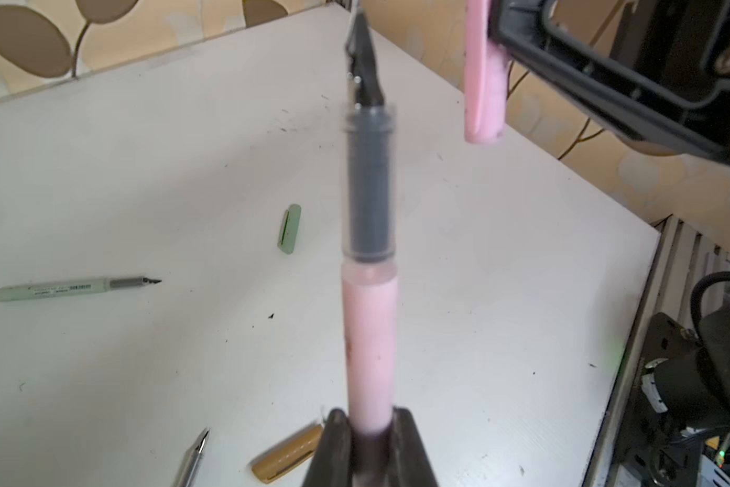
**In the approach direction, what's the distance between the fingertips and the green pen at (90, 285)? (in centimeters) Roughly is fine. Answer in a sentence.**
To be level with the green pen at (90, 285), the gripper must still advance 19 cm.

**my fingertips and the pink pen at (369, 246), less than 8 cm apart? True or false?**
true

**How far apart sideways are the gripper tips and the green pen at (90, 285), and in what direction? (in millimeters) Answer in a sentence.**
The lateral move that lines the hand up with the green pen at (90, 285) is 246 mm left.

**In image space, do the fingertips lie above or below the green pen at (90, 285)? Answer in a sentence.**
In the photo, the fingertips are below the green pen at (90, 285).

